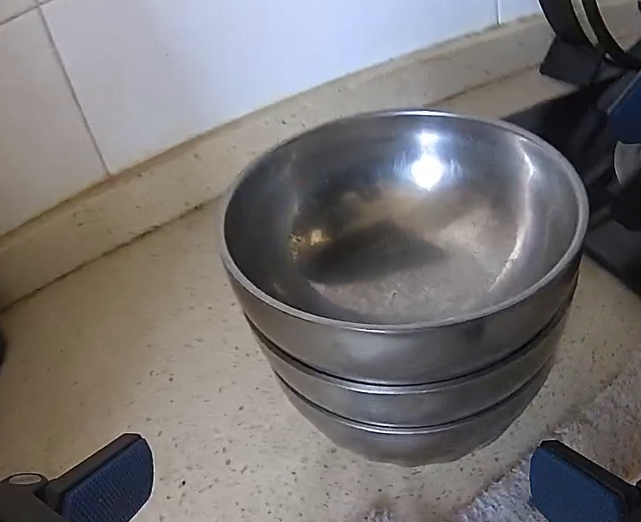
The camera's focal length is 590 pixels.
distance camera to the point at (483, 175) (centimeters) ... 20.6
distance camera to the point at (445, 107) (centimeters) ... 40.1
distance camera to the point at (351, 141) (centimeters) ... 20.8
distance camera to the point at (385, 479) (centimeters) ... 20.9
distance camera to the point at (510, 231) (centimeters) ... 19.9
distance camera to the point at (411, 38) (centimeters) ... 39.1
